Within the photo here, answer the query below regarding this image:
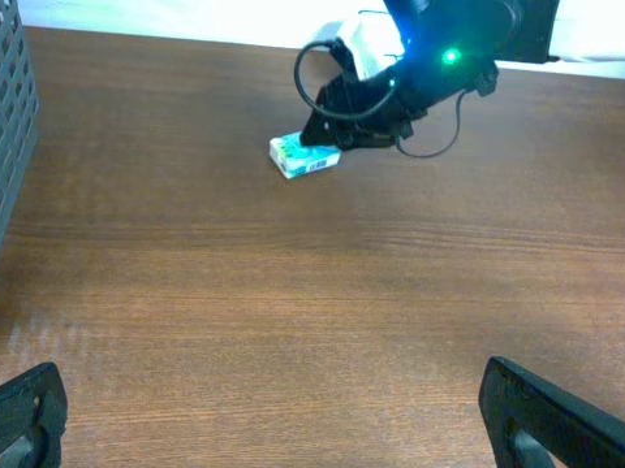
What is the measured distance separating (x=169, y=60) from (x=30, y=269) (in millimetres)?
395

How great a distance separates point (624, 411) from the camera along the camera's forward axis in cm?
42.5

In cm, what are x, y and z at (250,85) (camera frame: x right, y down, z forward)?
(-9.4, -22.4, 63.0)

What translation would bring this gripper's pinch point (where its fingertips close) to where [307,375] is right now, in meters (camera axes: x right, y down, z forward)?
(0.005, 0.092, 0.283)

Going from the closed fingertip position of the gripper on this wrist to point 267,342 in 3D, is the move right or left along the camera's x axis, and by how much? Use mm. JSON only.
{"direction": "left", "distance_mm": 33}

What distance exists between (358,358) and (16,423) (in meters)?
0.35

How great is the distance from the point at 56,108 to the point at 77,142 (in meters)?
0.07

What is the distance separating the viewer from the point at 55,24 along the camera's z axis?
0.63 metres

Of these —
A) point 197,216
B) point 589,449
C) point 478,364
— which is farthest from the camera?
point 197,216

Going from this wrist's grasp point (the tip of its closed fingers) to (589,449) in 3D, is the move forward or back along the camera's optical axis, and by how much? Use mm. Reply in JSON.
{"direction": "back", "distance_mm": 29}

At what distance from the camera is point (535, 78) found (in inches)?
31.95

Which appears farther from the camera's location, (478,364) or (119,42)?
(119,42)

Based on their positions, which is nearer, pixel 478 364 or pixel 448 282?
pixel 478 364

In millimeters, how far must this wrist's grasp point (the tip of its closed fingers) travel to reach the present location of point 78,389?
309

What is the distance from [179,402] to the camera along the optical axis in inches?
13.37

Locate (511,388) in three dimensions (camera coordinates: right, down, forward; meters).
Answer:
(0.038, 0.030, 0.084)

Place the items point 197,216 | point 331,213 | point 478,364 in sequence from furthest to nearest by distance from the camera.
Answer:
point 331,213
point 197,216
point 478,364

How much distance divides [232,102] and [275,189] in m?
0.18

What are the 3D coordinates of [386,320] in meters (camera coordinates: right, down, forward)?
(0.073, 0.087, 0.430)

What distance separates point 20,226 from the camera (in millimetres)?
405

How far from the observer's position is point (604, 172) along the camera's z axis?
66.5 centimetres

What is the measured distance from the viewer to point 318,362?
388 mm

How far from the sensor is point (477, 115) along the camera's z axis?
697 mm

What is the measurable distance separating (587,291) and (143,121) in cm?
57.8

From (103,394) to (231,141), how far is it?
1.114ft

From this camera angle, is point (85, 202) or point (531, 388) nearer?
point (531, 388)

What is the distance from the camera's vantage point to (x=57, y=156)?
1.545 feet
